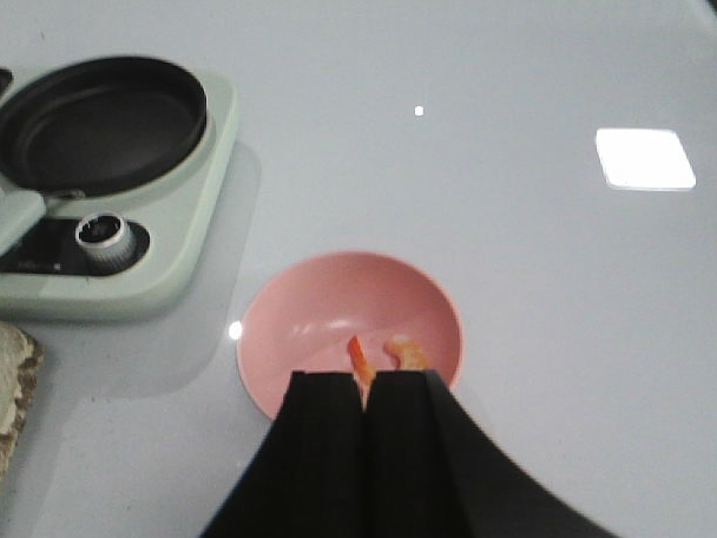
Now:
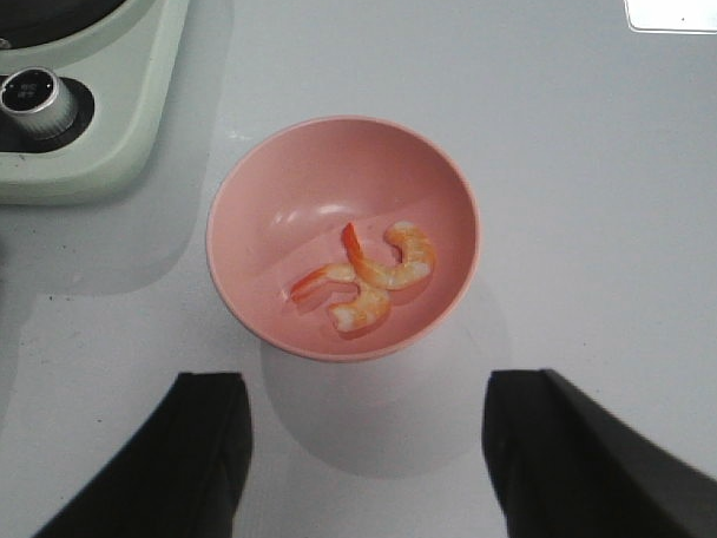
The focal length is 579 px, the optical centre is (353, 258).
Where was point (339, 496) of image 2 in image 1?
out of view
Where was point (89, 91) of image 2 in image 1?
[146, 230]
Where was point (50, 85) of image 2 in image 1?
[118, 226]
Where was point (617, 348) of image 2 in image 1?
[588, 450]
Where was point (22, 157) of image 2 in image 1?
[88, 280]
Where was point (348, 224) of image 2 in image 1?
[353, 337]
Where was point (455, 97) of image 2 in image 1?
[443, 237]
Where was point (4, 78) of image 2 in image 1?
[79, 220]
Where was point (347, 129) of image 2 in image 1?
[353, 259]
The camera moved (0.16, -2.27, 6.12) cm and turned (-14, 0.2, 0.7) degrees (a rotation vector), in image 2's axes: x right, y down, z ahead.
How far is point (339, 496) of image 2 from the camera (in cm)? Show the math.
In image 1: out of view, so can't triangulate
Depth by eye ≈ 28.8 cm
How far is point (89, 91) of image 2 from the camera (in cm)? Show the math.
In image 1: (146, 230)
Lens distortion: small
Without the rotation = (146, 230) rotated by (14, -0.2, -0.7) degrees = (134, 86)
Shift in x = 134 − 89 = 45 px
Pixels from centre = 134 − 353 = -219 px
Depth = (focal length × move right − pixels from centre × move ahead) ÷ shift = (579 × 0.16 − (-219) × 6.12) ÷ 45 = (92.64 − (-1340.28)) ÷ 45 = 1432.92 ÷ 45 = 31.8 cm
